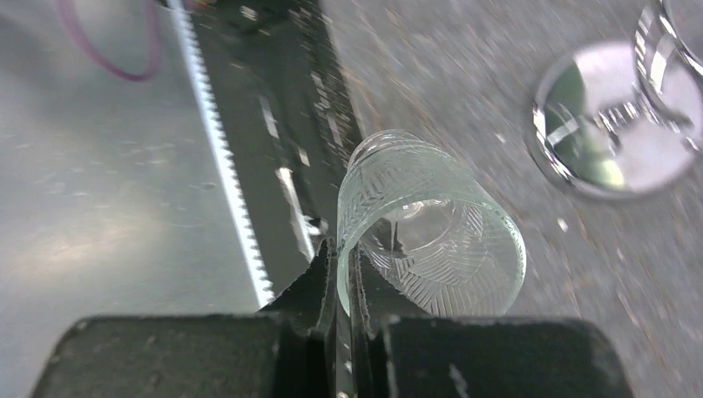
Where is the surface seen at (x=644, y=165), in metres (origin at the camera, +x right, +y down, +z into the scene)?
(0.266, -0.031, 0.341)

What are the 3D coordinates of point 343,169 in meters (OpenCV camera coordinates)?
(-0.008, -0.029, 0.376)

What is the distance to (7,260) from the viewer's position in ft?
1.346

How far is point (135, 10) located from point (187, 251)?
10.99 inches

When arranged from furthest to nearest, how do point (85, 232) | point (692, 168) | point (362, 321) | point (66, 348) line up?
1. point (85, 232)
2. point (692, 168)
3. point (362, 321)
4. point (66, 348)

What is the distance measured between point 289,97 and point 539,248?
0.285 metres

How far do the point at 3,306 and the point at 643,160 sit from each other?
0.670m

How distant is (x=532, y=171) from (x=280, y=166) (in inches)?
9.63

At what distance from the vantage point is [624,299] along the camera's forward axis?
33.5 cm

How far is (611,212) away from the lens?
0.342m

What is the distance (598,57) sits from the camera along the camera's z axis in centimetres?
35.5

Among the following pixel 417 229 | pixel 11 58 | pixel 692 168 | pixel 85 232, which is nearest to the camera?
pixel 417 229

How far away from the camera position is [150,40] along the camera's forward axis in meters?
0.413

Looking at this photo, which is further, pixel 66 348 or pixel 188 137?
pixel 188 137

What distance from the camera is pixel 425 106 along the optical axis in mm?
372

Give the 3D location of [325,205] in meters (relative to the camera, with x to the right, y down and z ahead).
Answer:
(-0.026, 0.007, 0.374)

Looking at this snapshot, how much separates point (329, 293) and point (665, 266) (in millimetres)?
376

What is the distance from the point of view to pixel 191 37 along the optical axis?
0.407 metres

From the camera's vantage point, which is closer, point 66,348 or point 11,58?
point 66,348

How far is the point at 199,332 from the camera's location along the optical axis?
3.3 cm

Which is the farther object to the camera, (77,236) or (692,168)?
(77,236)

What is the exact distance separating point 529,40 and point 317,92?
0.213 m

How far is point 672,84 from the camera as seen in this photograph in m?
0.346
